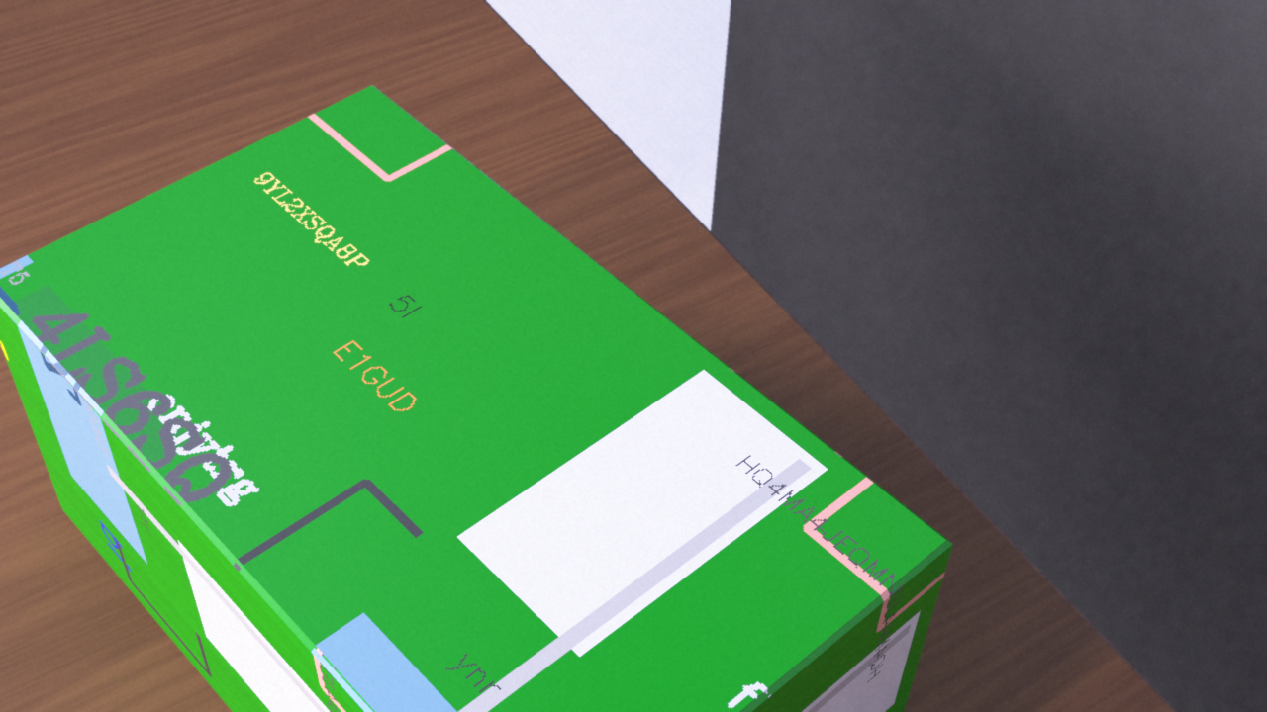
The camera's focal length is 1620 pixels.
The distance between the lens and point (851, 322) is 100 cm.
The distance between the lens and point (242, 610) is 24 cm.
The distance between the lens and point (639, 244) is 36 cm.
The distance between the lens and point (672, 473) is 24 cm.
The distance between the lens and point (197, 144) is 38 cm.
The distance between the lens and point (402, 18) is 42 cm.
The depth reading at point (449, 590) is 22 cm.
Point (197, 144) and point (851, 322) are 66 cm apart.
